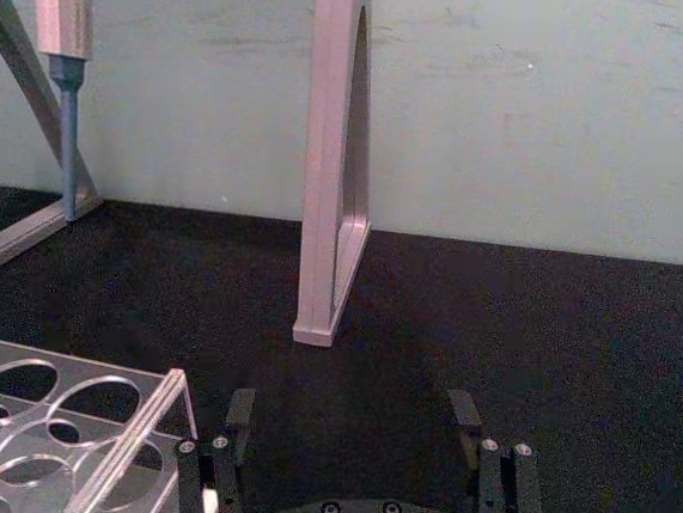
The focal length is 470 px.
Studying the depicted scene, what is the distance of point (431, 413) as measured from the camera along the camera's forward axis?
259 mm

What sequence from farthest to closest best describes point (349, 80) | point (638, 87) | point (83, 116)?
point (83, 116), point (638, 87), point (349, 80)

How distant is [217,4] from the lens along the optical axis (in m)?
0.39

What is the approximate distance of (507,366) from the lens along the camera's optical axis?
0.29 metres

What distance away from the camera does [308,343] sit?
30.3 centimetres

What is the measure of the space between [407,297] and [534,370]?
101 mm

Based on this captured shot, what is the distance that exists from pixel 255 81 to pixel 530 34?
0.23 m

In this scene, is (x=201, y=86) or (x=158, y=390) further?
(x=201, y=86)

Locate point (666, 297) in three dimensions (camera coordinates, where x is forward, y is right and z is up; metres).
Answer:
(0.365, 0.250, -0.031)

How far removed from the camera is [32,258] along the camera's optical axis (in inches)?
15.03

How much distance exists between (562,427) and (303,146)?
305mm

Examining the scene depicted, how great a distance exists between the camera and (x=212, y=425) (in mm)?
246

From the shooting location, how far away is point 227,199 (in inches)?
18.65

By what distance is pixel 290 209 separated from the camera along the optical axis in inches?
18.40

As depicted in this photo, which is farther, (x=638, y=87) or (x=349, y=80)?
(x=638, y=87)

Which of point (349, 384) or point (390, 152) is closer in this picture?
point (349, 384)

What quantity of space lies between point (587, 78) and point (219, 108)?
0.31 m

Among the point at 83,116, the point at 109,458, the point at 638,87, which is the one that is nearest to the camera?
the point at 109,458

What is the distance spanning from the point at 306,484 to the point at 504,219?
29.6cm

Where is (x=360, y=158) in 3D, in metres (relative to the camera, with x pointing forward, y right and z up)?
(0.383, 0.015, 0.080)

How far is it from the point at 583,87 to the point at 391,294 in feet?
0.71

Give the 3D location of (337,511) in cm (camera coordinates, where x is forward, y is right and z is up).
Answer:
(10.3, -0.1, -5.6)

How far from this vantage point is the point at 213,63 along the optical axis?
16.14 inches
